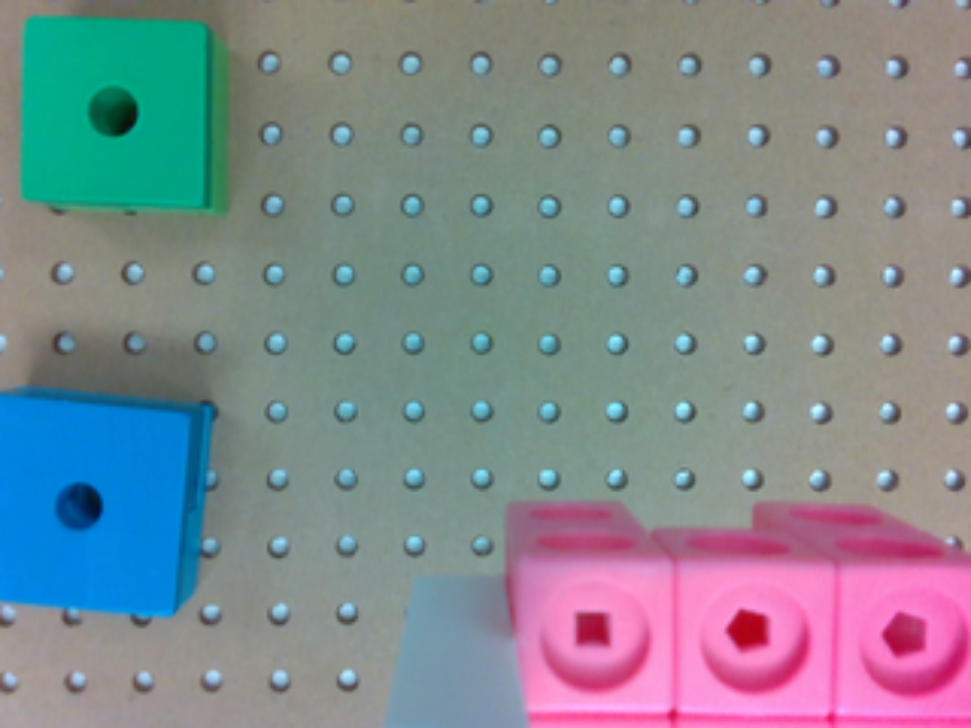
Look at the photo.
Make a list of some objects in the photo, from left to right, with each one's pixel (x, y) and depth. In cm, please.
1. blue cube: [101, 495]; 31.7 cm
2. green cube: [131, 116]; 33.1 cm

